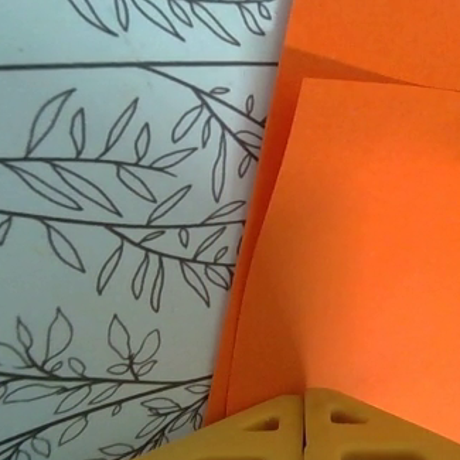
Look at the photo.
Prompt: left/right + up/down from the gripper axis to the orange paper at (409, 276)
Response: Right by 0.018m and up by 0.020m

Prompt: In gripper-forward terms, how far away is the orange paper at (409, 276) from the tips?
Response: 0.013m

